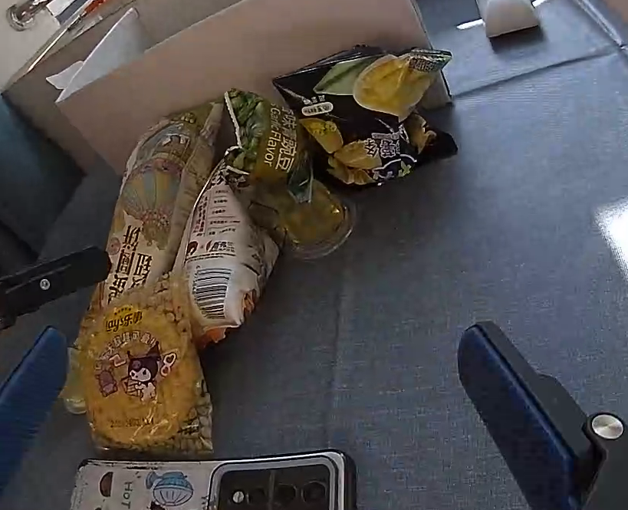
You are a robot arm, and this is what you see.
1. Is the separation between the spot at <269, 261> and the camera under 13cm?
nope
2. What distance separates the spot at <446, 385> from the spot at <392, 504>?
5.5cm
3. Which of the spot at <490, 405> or the spot at <446, 385> is the shorter distance from the camera?
the spot at <490, 405>
4. In this picture, how far from the camera is the spot at <283, 444>?
20.8cm
5. Find how much deeper the spot at <334, 213> is than the spot at <392, 504> in this image.
10.0cm
